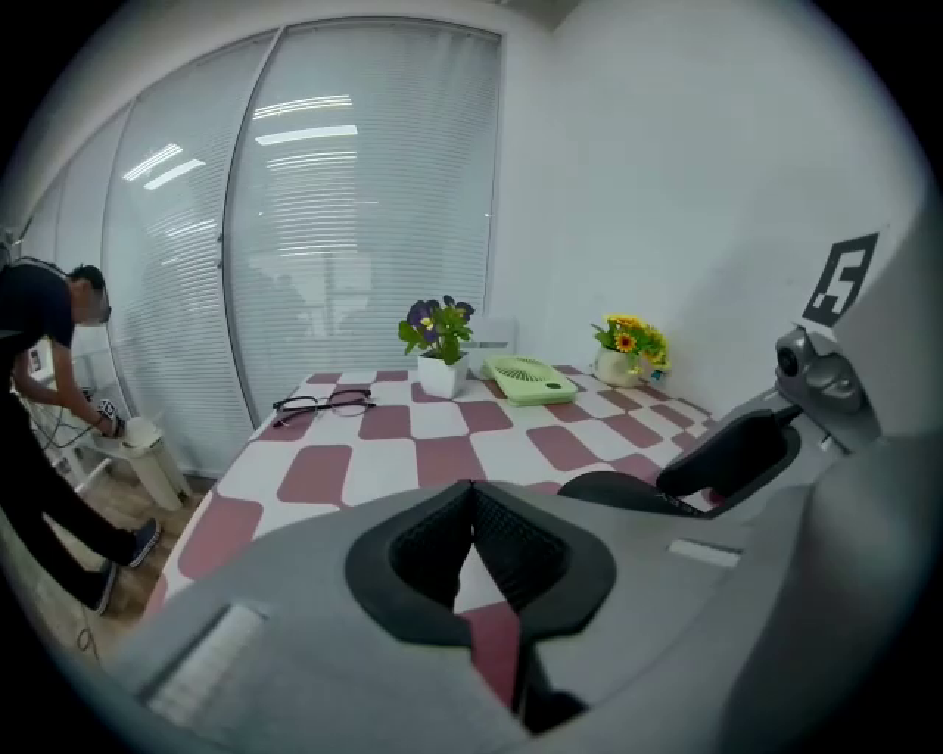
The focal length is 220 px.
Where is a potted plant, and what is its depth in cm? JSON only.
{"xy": [433, 329], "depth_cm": 29.9}
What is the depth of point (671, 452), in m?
0.23
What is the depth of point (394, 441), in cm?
23.8
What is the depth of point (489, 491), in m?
0.09
